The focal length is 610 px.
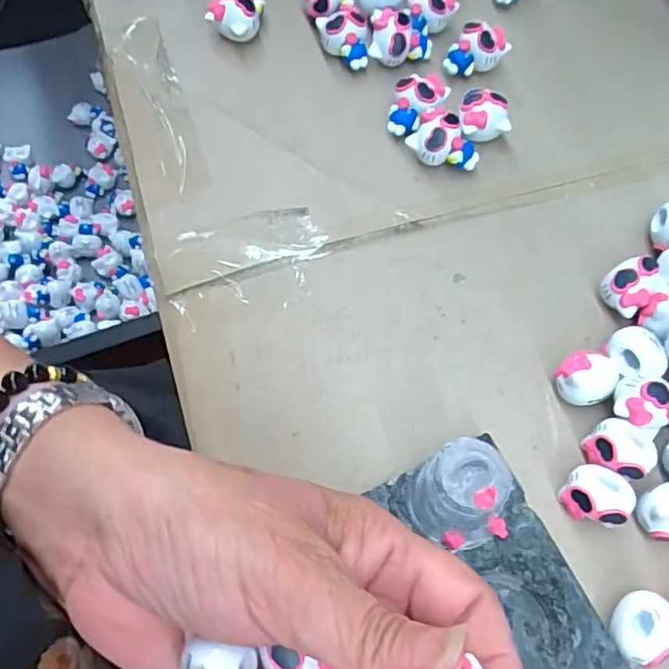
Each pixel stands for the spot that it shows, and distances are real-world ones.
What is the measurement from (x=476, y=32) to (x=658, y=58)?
0.119m

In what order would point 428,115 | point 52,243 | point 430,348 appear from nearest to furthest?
point 430,348 → point 428,115 → point 52,243

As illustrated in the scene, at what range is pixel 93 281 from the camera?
569mm

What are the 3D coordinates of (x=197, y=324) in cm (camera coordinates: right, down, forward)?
(-6.4, -0.4, 28.9)

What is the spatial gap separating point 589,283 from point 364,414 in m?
0.127

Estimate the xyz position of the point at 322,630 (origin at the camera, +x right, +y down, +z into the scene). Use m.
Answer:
(-0.003, 0.076, 0.153)

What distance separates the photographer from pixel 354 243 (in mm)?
299

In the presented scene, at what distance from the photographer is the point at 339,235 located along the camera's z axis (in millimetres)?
302

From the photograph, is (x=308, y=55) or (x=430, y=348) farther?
(x=308, y=55)

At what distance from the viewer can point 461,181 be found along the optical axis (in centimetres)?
31.4

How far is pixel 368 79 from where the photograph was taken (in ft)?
1.149

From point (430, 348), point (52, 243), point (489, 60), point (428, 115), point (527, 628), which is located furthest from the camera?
point (52, 243)

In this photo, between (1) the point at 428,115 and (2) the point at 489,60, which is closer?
(1) the point at 428,115

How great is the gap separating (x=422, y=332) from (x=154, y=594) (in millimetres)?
164

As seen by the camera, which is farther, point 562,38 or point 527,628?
point 562,38

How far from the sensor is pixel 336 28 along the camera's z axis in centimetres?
34.0

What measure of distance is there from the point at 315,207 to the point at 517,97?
0.134m

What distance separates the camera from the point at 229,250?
0.301 m

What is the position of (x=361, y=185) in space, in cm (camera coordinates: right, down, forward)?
(1.4, -7.4, 31.2)

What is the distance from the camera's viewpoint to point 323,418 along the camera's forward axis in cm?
26.6

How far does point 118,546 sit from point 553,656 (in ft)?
0.504

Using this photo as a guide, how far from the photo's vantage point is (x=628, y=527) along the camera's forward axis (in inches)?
9.55

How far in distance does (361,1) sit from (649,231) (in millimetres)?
206
